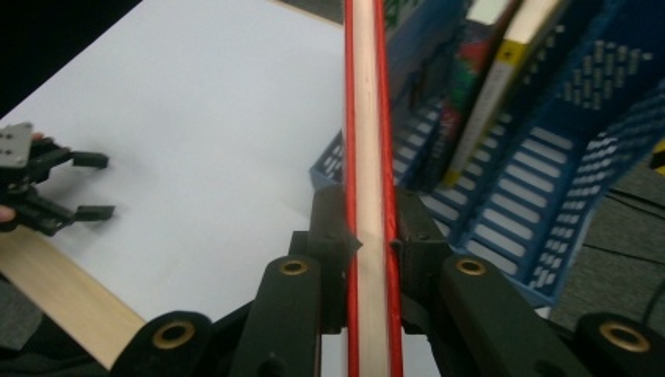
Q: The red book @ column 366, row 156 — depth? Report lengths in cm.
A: about 9.4 cm
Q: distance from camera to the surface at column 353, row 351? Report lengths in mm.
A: about 78 mm
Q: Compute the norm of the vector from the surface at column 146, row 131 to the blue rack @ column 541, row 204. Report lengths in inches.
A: about 21.3 in
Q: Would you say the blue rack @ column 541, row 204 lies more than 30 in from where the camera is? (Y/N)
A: N
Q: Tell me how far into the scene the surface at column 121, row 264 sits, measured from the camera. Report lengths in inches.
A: about 16.5 in
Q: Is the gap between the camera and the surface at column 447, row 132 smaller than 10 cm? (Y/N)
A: N
